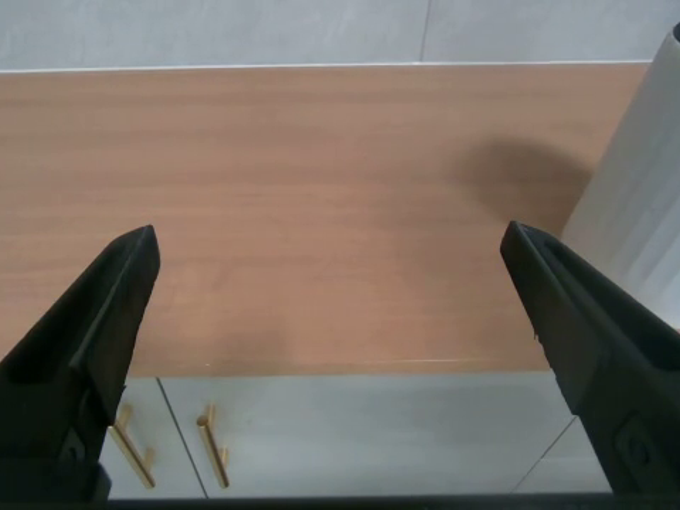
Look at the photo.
distance from camera to point (395, 353):
15 inches.
point (536, 213) depth (from camera):
21 inches.
lens-to-holder at (676, 170) distance:
14 inches.
point (352, 346) or point (581, 227) farther away:
Point (581, 227).
camera range to point (653, 143):
14 inches.
the holder at (676, 170) → point (278, 401) length:
14 inches.
point (278, 401) z distance from camera:
16 inches.
